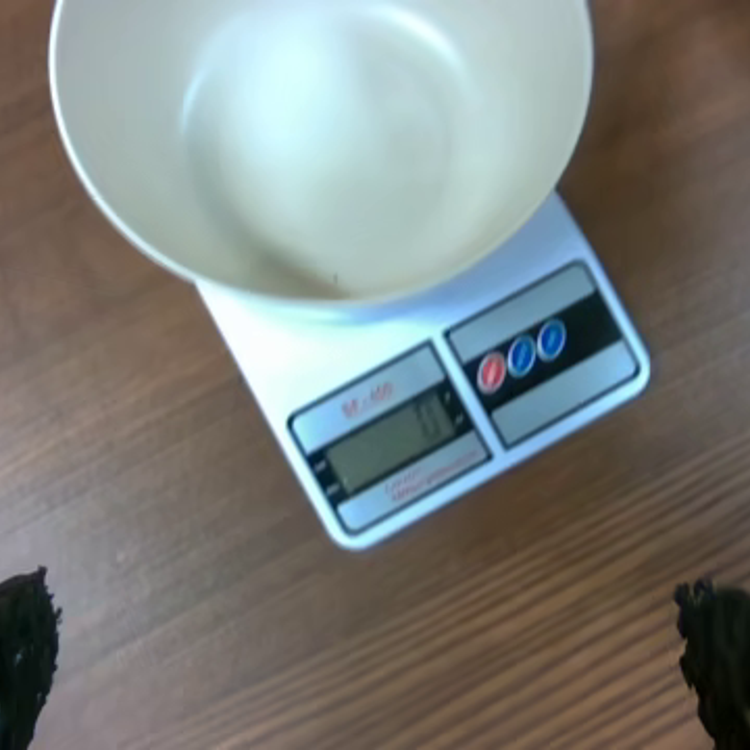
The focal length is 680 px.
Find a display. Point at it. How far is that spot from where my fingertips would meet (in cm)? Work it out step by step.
Where the fingertips would meet: pixel (377, 615), depth ≈ 9.5 cm
Display: pixel (413, 430), depth ≈ 27.7 cm
Ahead = object depth - fingertip depth = 27.7 - 9.5 = 18.2 cm
Right of the fingertips ≈ 1.3 cm
Down from the fingertips ≈ -1.2 cm
Distance = √(ahead² + right² + down²) = √(18.2² + 1.3² + (-1.2)²) = 18.3 cm
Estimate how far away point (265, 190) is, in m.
0.270
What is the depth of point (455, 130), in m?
0.274
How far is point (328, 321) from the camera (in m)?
0.275
